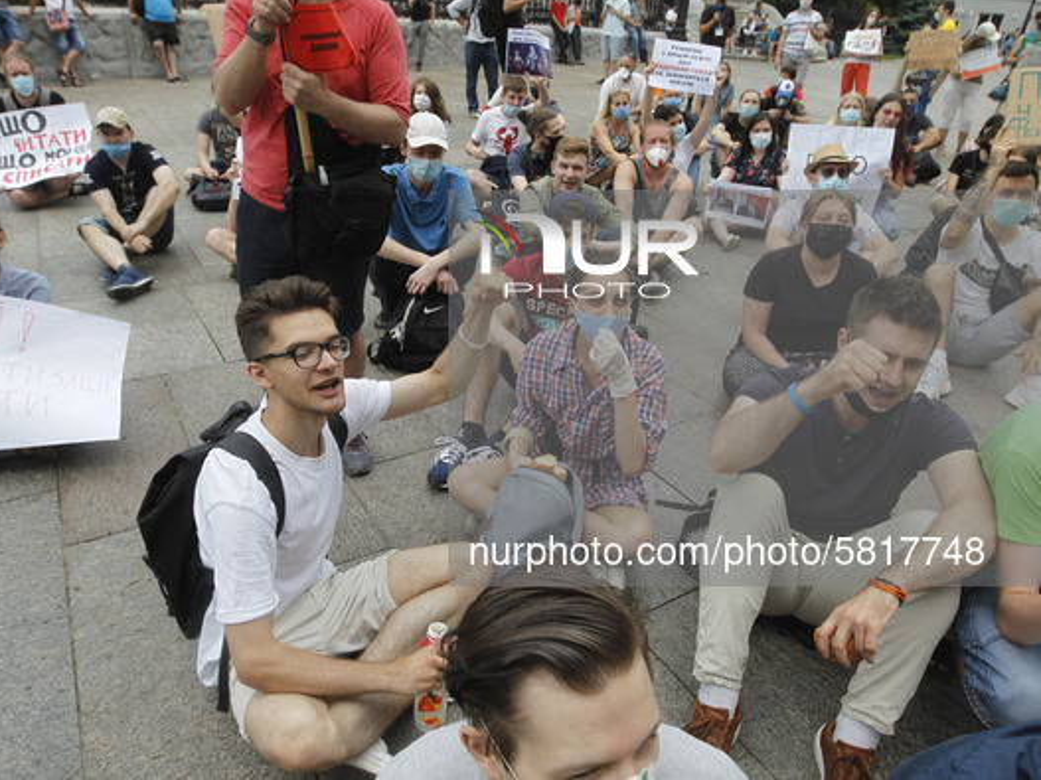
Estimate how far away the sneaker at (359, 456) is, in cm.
321.3
